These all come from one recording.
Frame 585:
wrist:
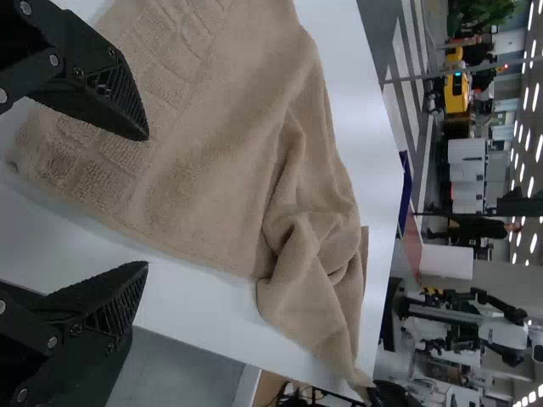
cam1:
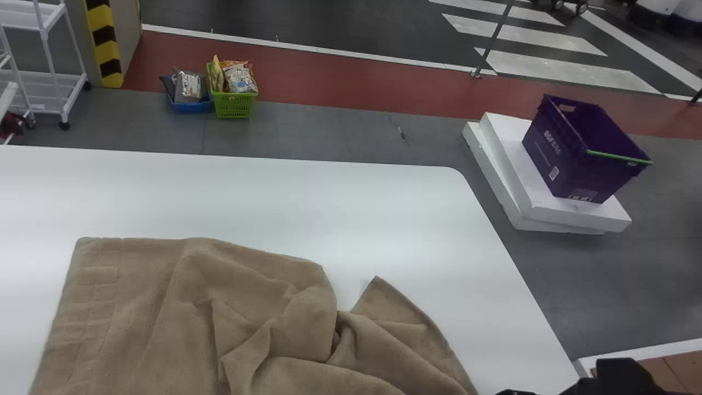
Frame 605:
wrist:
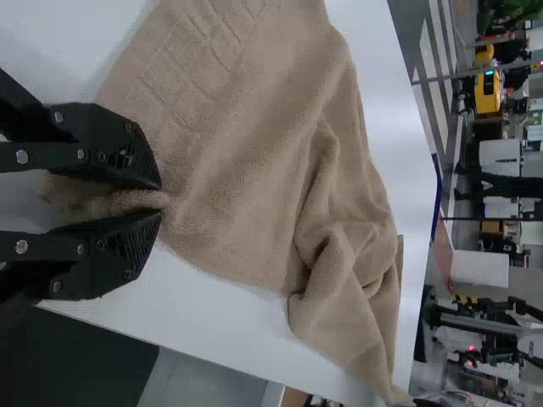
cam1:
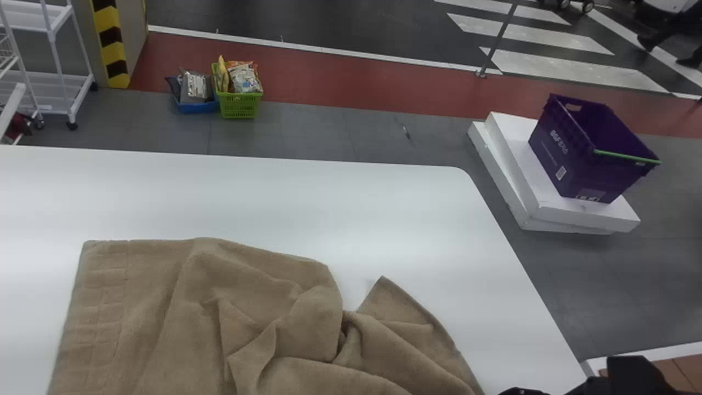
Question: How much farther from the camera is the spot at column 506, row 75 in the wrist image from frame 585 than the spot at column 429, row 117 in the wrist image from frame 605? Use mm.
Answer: 3554 mm

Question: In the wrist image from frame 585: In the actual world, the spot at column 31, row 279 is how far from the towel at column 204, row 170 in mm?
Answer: 137 mm

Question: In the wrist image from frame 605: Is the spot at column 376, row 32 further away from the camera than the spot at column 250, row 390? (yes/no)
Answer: no

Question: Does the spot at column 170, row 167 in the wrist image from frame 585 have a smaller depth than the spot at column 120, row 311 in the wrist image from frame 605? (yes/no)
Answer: no

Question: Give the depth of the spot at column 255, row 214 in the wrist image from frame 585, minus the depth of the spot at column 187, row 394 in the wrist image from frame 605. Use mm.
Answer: -972 mm

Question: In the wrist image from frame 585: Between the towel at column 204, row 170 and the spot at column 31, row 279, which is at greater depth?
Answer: the towel at column 204, row 170

